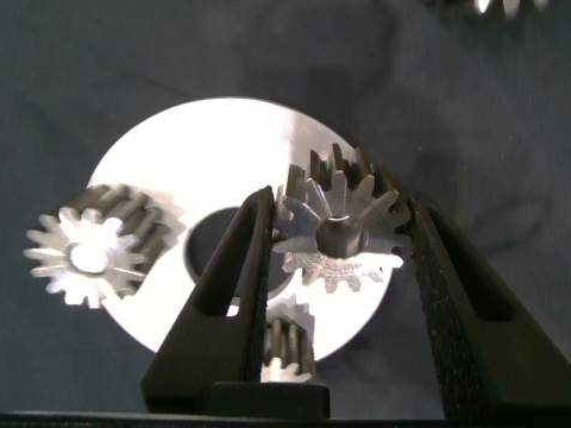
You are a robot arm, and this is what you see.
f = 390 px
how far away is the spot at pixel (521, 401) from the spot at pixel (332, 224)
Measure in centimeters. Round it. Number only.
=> 6
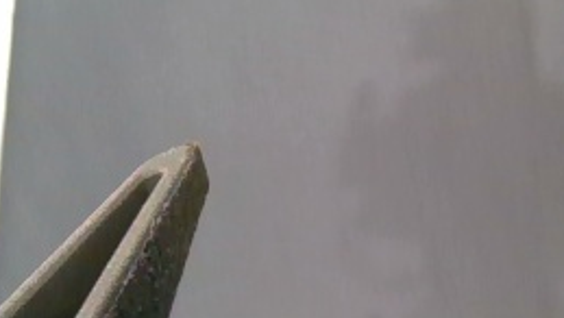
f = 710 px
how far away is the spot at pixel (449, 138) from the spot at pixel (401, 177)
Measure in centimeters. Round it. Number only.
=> 3
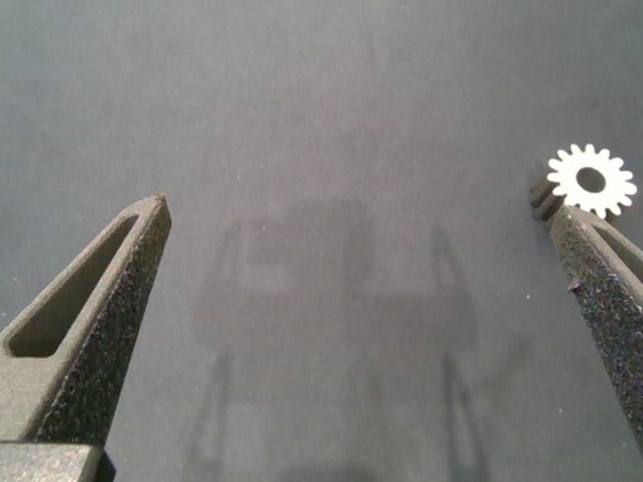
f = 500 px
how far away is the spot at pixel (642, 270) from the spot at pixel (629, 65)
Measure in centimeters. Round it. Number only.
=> 26
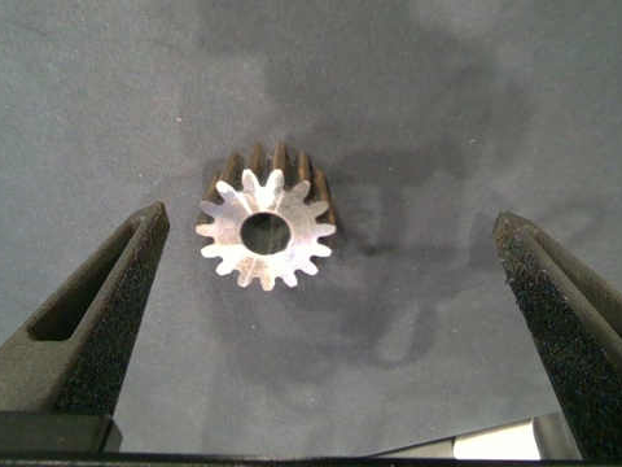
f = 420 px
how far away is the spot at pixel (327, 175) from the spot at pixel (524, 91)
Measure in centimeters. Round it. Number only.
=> 7
